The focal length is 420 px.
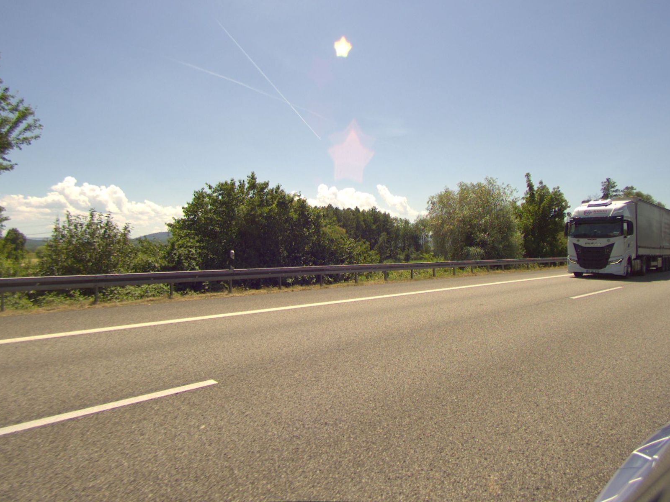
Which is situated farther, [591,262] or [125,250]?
[591,262]

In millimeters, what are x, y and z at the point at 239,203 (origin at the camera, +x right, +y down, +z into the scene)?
(-3807, -1800, 16262)

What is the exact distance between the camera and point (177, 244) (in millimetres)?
15353

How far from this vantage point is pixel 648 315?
31.0 feet

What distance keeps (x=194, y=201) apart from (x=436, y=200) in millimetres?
23171

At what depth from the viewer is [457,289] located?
14.6m

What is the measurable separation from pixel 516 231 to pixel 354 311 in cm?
2928

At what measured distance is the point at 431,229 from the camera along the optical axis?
3362 centimetres

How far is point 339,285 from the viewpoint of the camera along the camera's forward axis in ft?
50.7

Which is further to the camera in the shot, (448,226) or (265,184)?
(448,226)

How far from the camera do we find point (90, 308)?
937 cm

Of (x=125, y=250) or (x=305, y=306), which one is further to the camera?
(x=125, y=250)

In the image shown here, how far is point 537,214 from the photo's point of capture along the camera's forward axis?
37665 mm

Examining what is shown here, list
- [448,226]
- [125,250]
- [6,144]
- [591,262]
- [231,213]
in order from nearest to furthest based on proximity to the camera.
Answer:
[6,144] < [125,250] < [231,213] < [591,262] < [448,226]

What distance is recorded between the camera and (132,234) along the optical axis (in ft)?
49.3

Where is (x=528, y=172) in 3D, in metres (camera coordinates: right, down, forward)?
(18.41, -7.27, 40.78)

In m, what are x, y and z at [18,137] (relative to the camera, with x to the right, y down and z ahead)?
(-9.31, -3.23, 11.72)

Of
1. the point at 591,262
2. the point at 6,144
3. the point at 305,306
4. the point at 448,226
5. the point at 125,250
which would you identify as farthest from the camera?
the point at 448,226

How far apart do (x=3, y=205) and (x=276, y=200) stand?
368 inches

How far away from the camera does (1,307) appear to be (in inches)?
364

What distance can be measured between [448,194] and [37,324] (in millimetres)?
29905

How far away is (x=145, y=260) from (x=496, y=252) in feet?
80.8

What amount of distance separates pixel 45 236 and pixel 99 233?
1.84 m
